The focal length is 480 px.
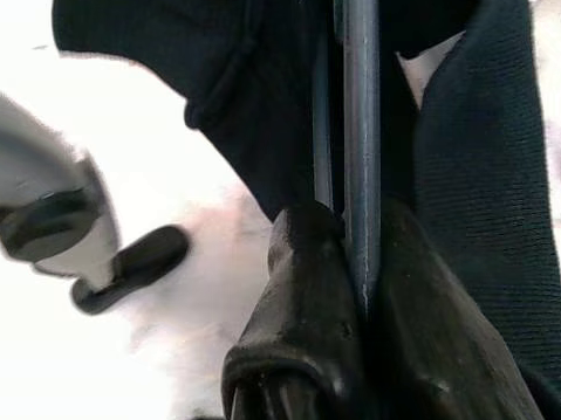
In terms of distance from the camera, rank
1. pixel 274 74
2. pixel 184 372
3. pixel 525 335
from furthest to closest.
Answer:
pixel 184 372 > pixel 274 74 > pixel 525 335

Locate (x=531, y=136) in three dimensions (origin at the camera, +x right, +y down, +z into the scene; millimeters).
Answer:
(57, -17, 106)

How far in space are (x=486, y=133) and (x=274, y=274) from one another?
67 mm

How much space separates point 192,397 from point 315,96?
2.041ft

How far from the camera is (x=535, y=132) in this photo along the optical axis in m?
0.106

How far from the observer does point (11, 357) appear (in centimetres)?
67.2

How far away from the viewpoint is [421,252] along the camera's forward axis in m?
0.070

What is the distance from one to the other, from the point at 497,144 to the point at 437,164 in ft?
0.045

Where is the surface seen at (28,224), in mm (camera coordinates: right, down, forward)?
(-191, 11, 356)

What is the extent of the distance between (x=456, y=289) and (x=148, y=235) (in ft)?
2.208

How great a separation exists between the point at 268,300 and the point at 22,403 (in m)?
0.731

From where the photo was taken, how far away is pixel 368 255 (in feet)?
0.230

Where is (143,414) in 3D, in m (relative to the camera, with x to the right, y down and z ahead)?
(-0.185, 0.276, 0.645)

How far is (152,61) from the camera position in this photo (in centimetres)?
12.8

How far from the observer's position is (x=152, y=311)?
0.688m

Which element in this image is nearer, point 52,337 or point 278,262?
point 278,262

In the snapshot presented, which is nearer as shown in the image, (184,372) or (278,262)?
(278,262)

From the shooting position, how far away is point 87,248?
0.435 metres

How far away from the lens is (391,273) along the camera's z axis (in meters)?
0.067

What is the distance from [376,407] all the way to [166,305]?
66.2cm

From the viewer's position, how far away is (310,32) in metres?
0.112

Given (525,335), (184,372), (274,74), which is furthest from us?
(184,372)

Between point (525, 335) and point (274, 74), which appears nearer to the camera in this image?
point (525, 335)
